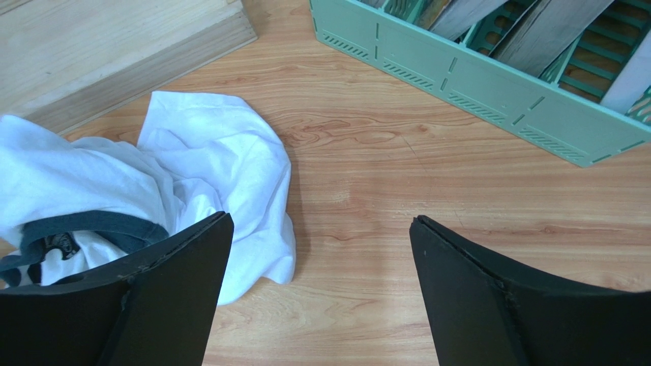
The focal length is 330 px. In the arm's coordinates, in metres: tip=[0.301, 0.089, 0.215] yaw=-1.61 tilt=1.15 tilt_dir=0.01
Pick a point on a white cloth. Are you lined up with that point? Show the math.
White cloth: at (206, 165)
Going straight down, the gripper lands at: (345, 247)
Gap right in the picture ≈ -0.143 m
Gap up in the picture ≈ 0.086 m
Picture right, in the arm's axes = (cos(yaw), sin(yaw)) = (cos(-1.61), sin(-1.61)) = (-0.039, -0.999)
Picture up, in the arm's axes = (-sin(yaw), cos(yaw)) = (0.999, -0.039)
Move = gap right · picture right + gap up · picture up = -0.143 · (-0.039, -0.999) + 0.086 · (0.999, -0.039) = (0.091, 0.140) m
New position = tip + move = (0.301, 0.089) + (0.091, 0.140) = (0.392, 0.229) m
Length of the move = √(0.091² + 0.140²) = 0.167 m
Lined up (within 0.02 m)? 0.167 ≥ 0.02, so no
